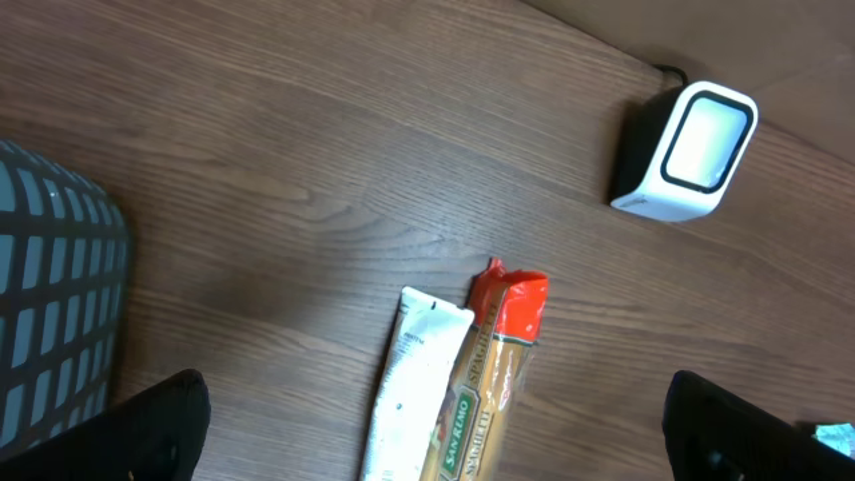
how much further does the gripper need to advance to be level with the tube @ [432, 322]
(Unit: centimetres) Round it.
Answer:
24 centimetres
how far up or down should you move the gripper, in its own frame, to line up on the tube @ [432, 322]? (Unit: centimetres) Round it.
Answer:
down: 16 centimetres
